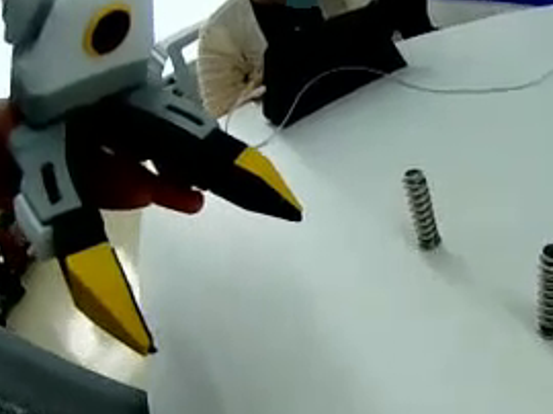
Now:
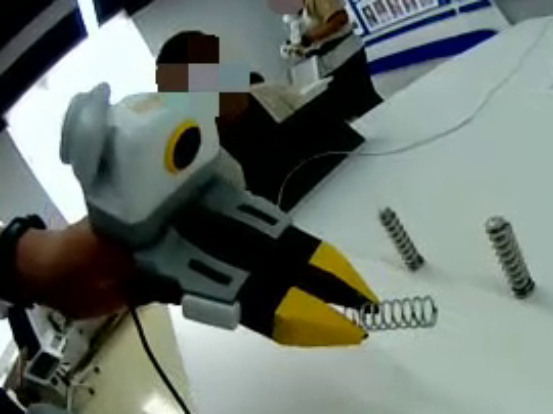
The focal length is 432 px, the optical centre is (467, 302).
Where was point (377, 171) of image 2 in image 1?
[412, 105]
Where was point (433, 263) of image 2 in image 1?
[452, 250]
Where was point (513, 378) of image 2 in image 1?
out of view
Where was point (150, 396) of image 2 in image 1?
hidden
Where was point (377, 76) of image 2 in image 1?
[434, 0]
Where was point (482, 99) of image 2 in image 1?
[548, 66]
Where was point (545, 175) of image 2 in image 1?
out of view
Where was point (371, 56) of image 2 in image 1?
out of view
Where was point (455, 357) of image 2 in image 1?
[451, 387]
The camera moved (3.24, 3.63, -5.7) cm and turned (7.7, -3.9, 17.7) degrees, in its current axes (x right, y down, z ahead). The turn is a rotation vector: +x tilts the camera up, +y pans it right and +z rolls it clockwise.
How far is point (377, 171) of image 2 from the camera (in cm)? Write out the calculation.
Same point in image 1: (412, 105)
Lens distortion: too large to triangulate
Depth by eye ~ 56.6 cm
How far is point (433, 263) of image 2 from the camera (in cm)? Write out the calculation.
Same point in image 1: (452, 250)
Lens distortion: small
Without the rotation = (452, 250) rotated by (-7.7, 3.9, -17.7) degrees = (475, 310)
Parallax in y = 310 - 263 = 47 px
Pixels from centre = 310 - 302 = 8 px
Depth = (focal length * move down - pixels from centre * move ahead) / parallax = (432 * 3.63 - 8 * (-5.7)) / 47 = (1568.16 - (-45.6)) / 47 = 1613.76 / 47 = 34.3 cm
